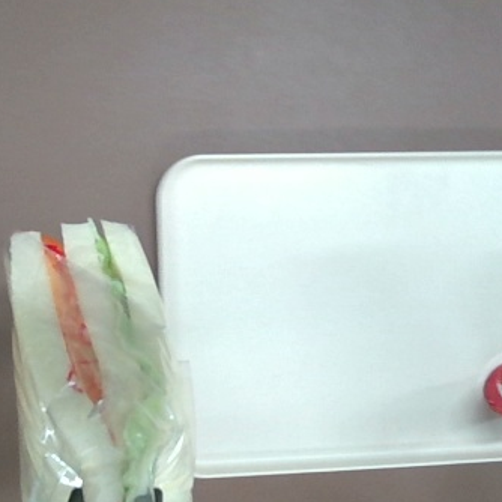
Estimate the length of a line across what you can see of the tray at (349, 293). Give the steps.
Actual size ≈ 27.1 cm
Edges: (391, 153), (395, 467)
Apparent size = √((395 − 391)² + (467 − 153)²) = 314 px
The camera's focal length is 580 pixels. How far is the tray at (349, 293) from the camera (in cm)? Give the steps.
Depth = focal length × actual size ÷ apparent size = 580 × 27.1 ÷ 314 = 50.1 cm
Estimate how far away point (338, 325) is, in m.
0.486
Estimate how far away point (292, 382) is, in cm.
49.3
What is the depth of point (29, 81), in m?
0.428
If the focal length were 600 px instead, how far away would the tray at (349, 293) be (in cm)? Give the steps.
Depth = focal length × actual size ÷ apparent size = 600 × 27.1 ÷ 314 = 51.8 cm
